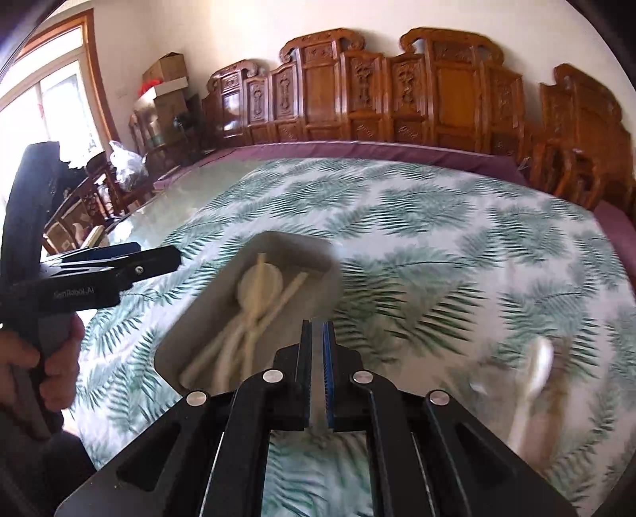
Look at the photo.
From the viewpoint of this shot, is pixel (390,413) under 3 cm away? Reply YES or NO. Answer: NO
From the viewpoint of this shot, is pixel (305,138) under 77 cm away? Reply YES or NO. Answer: NO
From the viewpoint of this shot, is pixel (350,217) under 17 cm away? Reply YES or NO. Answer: NO
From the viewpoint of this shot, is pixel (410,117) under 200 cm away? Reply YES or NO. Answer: YES
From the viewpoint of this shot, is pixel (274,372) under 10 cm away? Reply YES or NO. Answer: YES
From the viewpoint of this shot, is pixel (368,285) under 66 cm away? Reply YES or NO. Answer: YES
